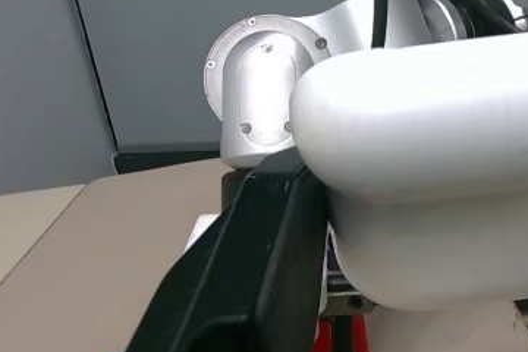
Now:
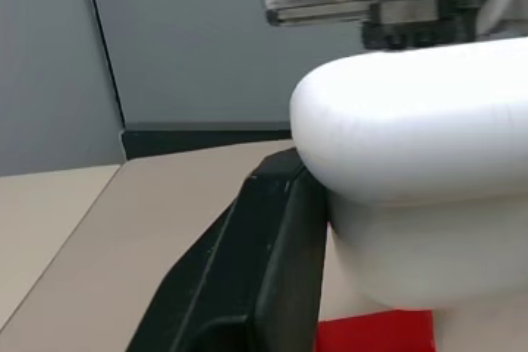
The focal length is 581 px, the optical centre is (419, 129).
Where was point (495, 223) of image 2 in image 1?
moved
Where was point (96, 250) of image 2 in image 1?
[69, 269]
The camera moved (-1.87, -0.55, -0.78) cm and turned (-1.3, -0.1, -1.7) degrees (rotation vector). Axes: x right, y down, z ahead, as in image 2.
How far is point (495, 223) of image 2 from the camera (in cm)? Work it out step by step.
Same point in image 1: it moved, so can't triangulate
Estimated depth ~ 8.8 cm
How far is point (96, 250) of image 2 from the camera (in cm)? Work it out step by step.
Same point in image 1: (69, 269)
Lens distortion: too large to triangulate
Estimated depth ~ 48.3 cm
